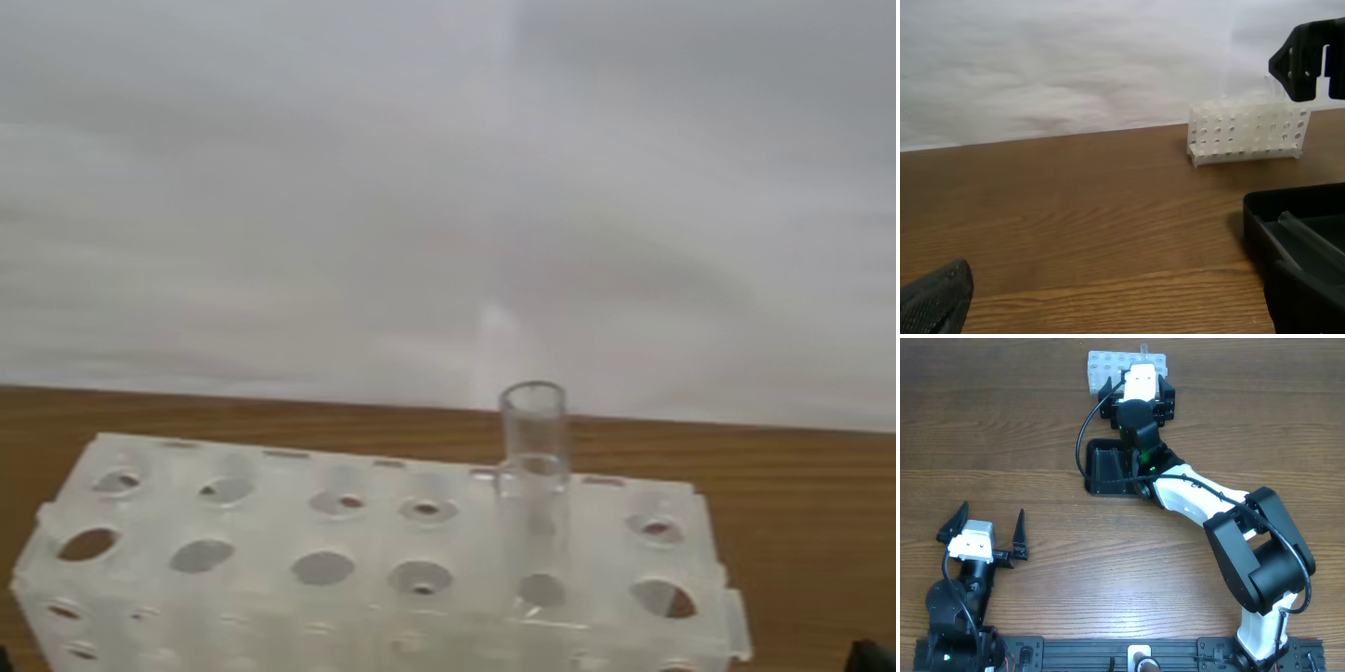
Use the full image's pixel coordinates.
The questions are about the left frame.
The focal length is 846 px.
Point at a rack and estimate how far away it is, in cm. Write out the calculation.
Pixel: (387, 642)
Edges: (25, 542), (745, 618)
Apparent span = √((745 − 25)² + (618 − 542)²) = 724 px
Physical span ≈ 18.8 cm
Depth = focal length × physical span ÷ apparent span = 846 × 18.8 ÷ 724 = 22.0 cm
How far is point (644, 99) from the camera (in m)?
0.310
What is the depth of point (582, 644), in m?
0.209
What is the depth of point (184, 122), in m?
0.323
